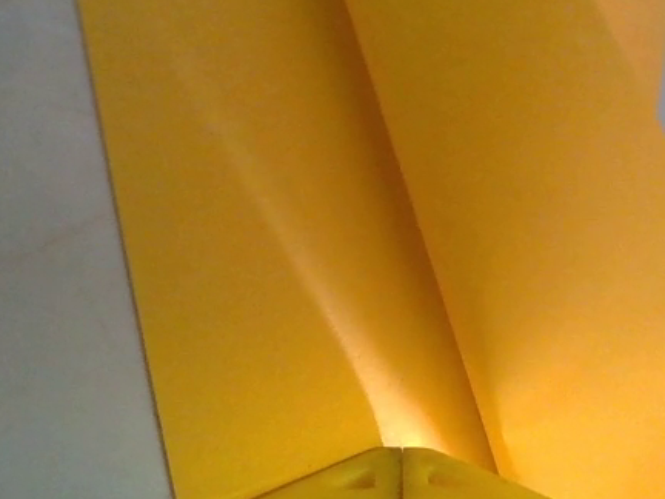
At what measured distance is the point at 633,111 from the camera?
0.245 feet

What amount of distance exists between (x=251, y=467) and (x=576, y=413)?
50mm

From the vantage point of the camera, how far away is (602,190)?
77 mm

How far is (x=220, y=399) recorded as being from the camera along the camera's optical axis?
7.0 cm

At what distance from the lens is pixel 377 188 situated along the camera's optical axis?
2.95 inches

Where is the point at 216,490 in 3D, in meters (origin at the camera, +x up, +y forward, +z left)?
(-0.029, 0.074, 0.014)

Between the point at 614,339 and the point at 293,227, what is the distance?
0.171 ft

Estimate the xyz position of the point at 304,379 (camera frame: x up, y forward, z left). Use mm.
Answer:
(-16, 77, 3)

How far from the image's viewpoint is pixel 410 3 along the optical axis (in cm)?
6.3

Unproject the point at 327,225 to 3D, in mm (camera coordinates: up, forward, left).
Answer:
(3, 72, 0)

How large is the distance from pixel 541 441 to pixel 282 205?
55mm

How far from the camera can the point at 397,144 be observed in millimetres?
69

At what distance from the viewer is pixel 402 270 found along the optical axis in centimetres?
8.1

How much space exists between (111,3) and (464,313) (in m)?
0.053

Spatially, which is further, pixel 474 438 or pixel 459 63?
pixel 474 438

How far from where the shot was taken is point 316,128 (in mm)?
67

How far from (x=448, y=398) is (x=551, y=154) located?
4.3cm

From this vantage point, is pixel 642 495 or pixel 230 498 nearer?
pixel 230 498

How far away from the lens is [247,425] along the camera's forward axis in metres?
0.074
